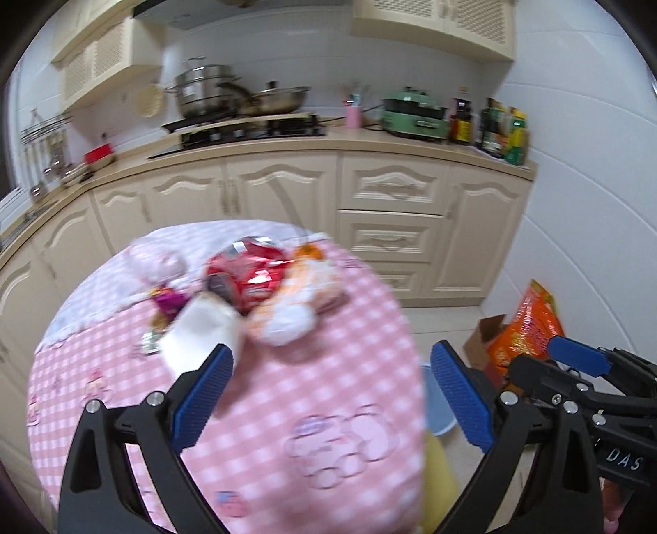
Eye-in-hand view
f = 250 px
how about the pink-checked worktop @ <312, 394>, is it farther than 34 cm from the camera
no
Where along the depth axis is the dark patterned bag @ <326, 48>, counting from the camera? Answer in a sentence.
I can't find the dark patterned bag in this picture.
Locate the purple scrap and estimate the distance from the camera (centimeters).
<166, 298>, 22.3 cm
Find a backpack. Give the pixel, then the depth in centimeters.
This photo doesn't show any backpack.
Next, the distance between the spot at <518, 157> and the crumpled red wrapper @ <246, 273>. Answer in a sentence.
Measured in 3D, the distance from the spot at <518, 157> to the crumpled red wrapper @ <246, 273> is 109.3 cm.
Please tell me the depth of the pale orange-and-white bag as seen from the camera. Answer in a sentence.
Looking through the camera, the pale orange-and-white bag is about 22.4 cm away.
